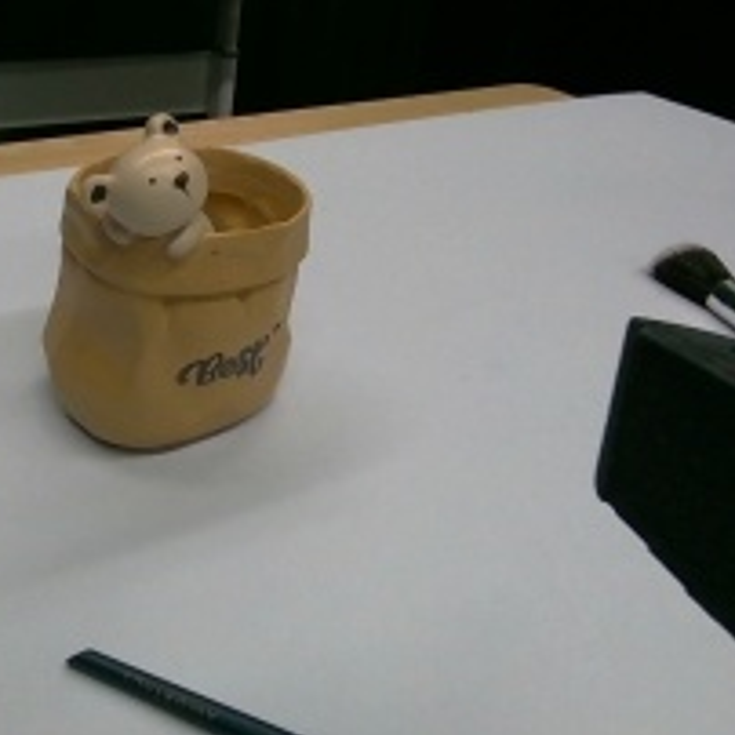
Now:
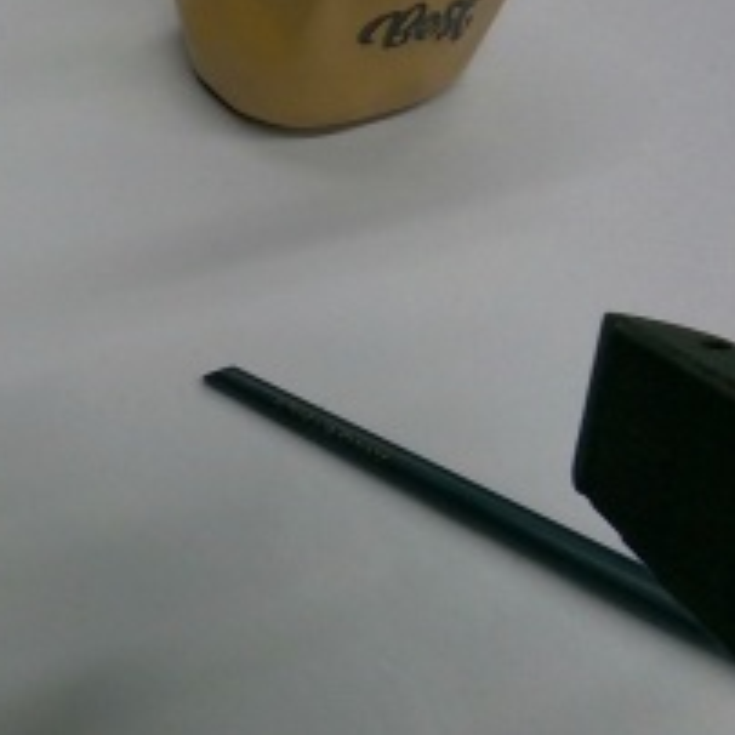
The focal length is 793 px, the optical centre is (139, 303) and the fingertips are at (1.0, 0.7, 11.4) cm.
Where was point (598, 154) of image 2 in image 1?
[382, 450]
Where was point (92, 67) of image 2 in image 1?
out of view
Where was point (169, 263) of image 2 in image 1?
[39, 565]
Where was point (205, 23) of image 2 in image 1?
[65, 373]
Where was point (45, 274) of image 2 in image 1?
out of view
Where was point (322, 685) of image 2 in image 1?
out of view
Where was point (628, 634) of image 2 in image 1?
out of view
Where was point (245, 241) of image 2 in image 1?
[103, 542]
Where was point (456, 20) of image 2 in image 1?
[250, 361]
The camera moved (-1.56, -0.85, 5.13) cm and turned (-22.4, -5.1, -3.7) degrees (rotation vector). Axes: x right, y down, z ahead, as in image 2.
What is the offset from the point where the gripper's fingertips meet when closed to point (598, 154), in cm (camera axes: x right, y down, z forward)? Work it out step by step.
In image 1: (382, 450)
Lens distortion: small
With the camera's turn undone = (382, 450) rotated by (22.4, 5.1, 3.7) degrees = (462, 154)
Shift in x = 462 − 598 = -136 px
Pixels from centre = 462 − 139 = 323 px
Depth = (focal length × move right − pixels from centre × move ahead) / shift = (793 × (-1.56) − 323 × 5.13) / (-136) = (-1237.08 − 1656.99) / (-136) = -2894.07 / (-136) = 21.3 cm
Right of the camera = (x − centre x) × depth / focal length = (598 − 139) × 21.3 / 793 = 12.3 cm
Down from the camera = (y − centre y) × depth / focal length = (154 − 303) × 21.3 / 793 = -4.0 cm
From the fingertips = (right, down, depth) − fingertips = (12.3, -4.0, 21.3) − (1.0, 0.7, 11.4) = (11.3, -4.7, 9.9) cm
Between the fingers? no
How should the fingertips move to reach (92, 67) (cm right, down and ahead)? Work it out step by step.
In image 1: out of view, so can't triangulate
Depth ≈ 21.8 cm
Right of the camera = (x − centre x) × depth / focal length = (92 − 139) × 21.8 / 793 = -1.3 cm
Down from the camera = (y − centre y) × depth / focal length = (67 − 303) × 21.8 / 793 = -6.5 cm
From the fingertips = (right, down, depth) − fingertips = (-1.3, -6.5, 21.8) − (1.0, 0.7, 11.4) = (-2.3, -7.2, 10.4) cm
Between the fingers? no
